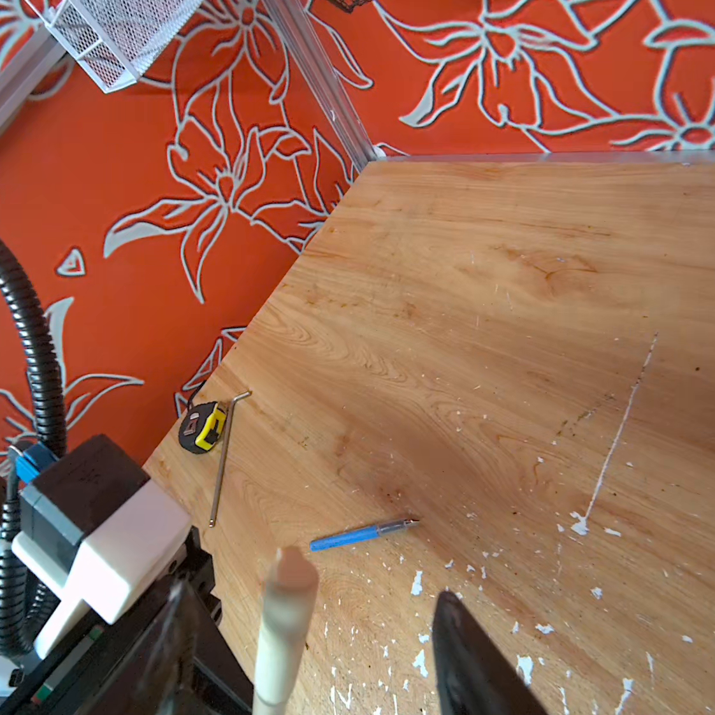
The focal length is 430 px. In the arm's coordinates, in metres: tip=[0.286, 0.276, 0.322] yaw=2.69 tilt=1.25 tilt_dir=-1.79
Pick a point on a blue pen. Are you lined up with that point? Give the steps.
Blue pen: pixel (372, 532)
Going straight down, the gripper lands at: (563, 709)
Gap right in the picture ≈ -0.123 m
Gap up in the picture ≈ 0.137 m
Picture right, in the arm's axes = (cos(yaw), sin(yaw)) = (cos(2.69), sin(2.69)) = (-0.900, 0.436)
Picture up, in the arm's axes = (-sin(yaw), cos(yaw)) = (-0.436, -0.900)
Move = gap right × picture right + gap up × picture up = -0.123 × (-0.900, 0.436) + 0.137 × (-0.436, -0.900) = (0.051, -0.177) m
Goal = tip + move = (0.286, 0.276) + (0.051, -0.177) = (0.337, 0.099) m
Length of the move = √(0.051² + (-0.177)²) = 0.184 m
Lined up (within 0.02 m)? 0.184 ≥ 0.02, so no
